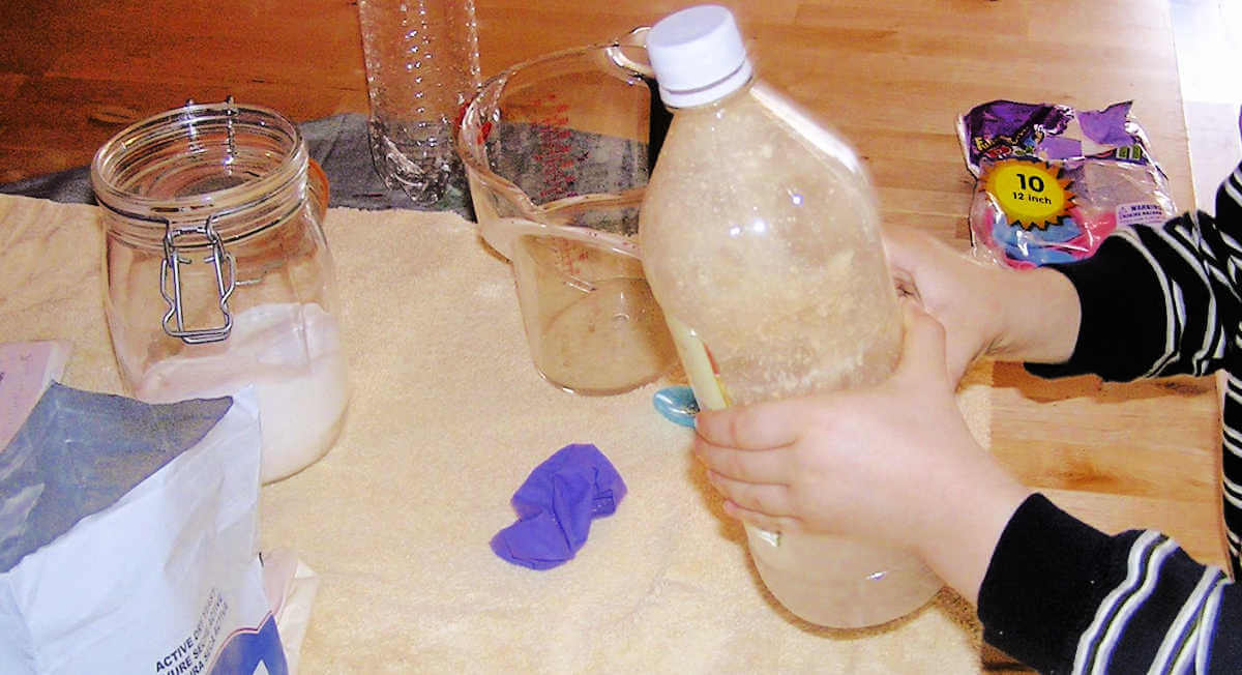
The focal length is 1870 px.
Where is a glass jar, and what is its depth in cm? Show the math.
Pixel: (225, 270)
Edge pixels: (169, 113), (296, 471)
Size in the image = sqrt((296 - 169)^2 + (471 - 113)^2) = 380 px
Real size ≈ 16.5 cm
Distance from the camera = focal length * real size / size in the image = 1870 * 16.5 / 380 = 81.2 cm
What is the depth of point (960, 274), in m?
0.745
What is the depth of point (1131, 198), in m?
0.988
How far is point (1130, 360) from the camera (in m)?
0.797
